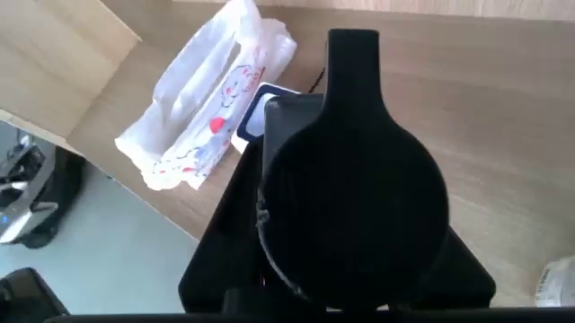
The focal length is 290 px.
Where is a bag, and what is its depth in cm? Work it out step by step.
Location: (204, 77)
Edges: (145, 180), (261, 19)
Span in pixels = √((261 − 145)² + (180 − 19)²) = 198 px
Physical span ≈ 33.7 cm
Distance = focal length × physical span / span in pixels = 290 × 33.7 / 198 = 49.4 cm
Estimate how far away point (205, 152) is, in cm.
46.4
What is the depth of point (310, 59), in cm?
53.3
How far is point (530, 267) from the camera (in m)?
0.293
